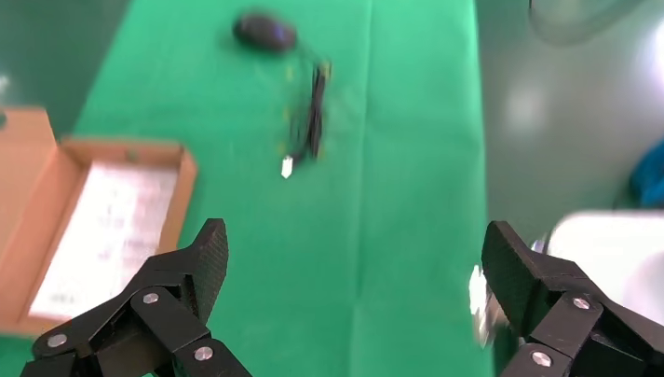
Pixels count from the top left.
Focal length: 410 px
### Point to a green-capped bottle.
I can't see the green-capped bottle here.

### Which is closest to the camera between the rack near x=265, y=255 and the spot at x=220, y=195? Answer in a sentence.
I don't see any rack in this image.

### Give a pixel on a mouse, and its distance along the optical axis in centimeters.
x=264, y=31, 60.0 centimetres

